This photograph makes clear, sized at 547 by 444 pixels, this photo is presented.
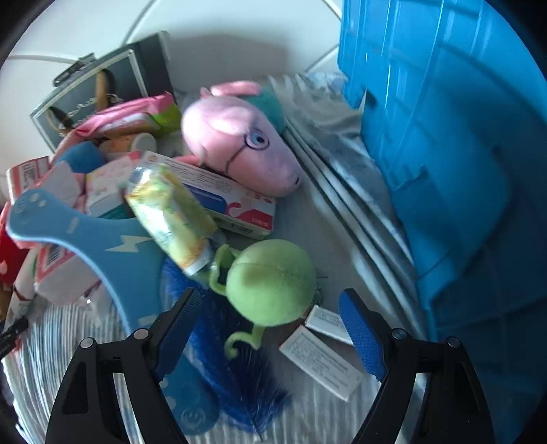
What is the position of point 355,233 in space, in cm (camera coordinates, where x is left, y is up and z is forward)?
(-8.0, 0.0, 18.4)

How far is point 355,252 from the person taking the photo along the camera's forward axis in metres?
0.176

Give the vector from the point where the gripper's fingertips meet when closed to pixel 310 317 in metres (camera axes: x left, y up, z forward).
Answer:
(-0.028, -0.024, 0.012)

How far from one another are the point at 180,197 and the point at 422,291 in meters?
0.214

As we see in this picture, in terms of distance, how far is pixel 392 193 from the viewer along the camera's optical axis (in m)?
0.202

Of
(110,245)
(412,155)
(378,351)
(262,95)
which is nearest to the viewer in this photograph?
(378,351)

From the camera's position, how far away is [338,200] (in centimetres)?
20.0

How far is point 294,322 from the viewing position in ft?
0.496

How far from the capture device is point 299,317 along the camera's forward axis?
0.151 m

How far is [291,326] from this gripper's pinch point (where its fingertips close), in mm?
44

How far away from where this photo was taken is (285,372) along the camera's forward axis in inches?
5.50

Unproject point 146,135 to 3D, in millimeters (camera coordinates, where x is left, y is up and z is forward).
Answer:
(169, 134, 232)

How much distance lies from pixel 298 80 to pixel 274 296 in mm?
460

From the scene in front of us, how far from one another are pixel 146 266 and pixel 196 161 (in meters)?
0.099

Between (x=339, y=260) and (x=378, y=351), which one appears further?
(x=339, y=260)

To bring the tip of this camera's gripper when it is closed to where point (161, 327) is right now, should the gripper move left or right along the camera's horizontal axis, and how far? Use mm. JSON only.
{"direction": "left", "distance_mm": 46}

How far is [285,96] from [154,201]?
320mm

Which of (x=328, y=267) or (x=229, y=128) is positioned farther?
(x=328, y=267)

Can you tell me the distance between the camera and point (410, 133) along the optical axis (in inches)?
3.88

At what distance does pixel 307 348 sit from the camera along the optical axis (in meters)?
0.138

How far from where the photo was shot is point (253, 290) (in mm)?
132

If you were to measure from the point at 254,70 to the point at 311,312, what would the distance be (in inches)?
19.87

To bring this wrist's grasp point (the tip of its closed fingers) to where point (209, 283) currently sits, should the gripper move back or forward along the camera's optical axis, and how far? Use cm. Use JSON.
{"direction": "forward", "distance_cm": 2.1}

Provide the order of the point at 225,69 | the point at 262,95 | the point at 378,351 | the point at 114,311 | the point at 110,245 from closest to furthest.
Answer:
the point at 378,351, the point at 110,245, the point at 114,311, the point at 262,95, the point at 225,69

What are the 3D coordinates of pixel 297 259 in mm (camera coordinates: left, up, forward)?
(-19, -18, 143)

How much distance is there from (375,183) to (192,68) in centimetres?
43.9

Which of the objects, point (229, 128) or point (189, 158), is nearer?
point (229, 128)
